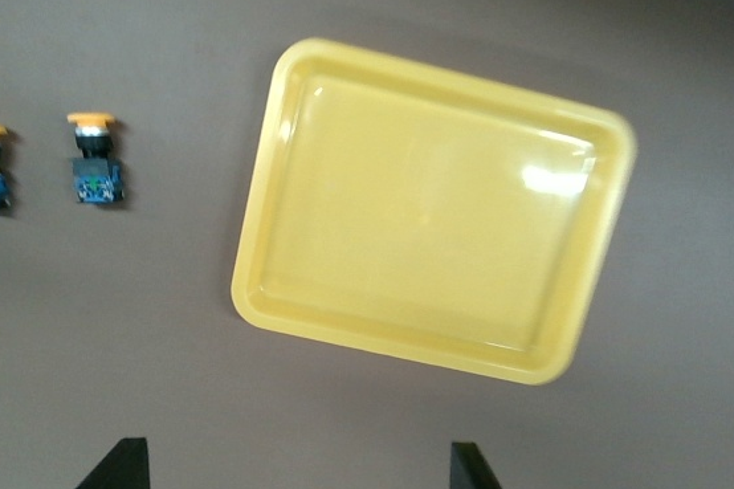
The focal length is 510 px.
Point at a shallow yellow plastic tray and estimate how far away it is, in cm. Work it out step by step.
Location: (435, 211)
Opposite edges: (252, 174), (604, 256)
Span in the image = √((604 − 252)² + (256 − 174)²) = 361 px
Actual span ≈ 33.9 cm
Depth = focal length × actual span / span in the image = 510 × 33.9 / 361 = 47.9 cm
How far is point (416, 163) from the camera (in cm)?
48.7
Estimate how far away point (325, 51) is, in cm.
44.9
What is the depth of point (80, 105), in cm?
47.5
